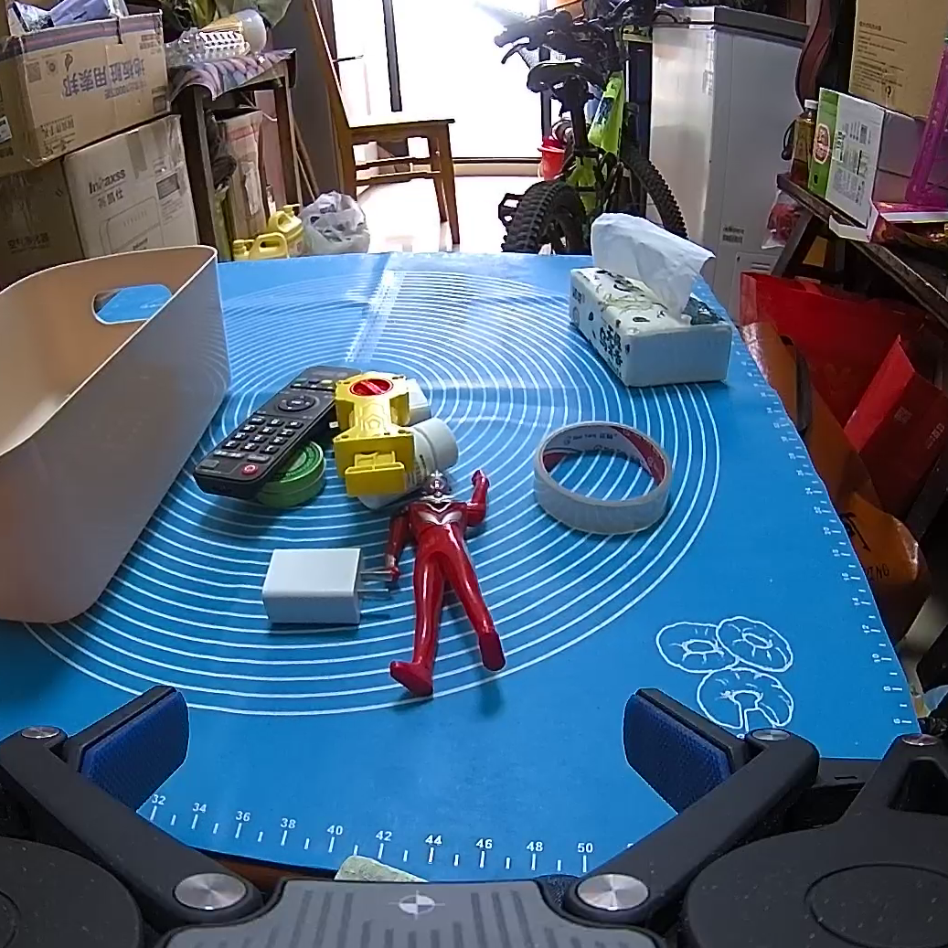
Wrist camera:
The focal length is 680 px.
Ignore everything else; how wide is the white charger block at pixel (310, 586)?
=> approximately 47 mm
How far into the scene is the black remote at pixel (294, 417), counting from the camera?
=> approximately 431 mm
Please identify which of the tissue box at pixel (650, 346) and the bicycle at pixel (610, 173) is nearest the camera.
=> the tissue box
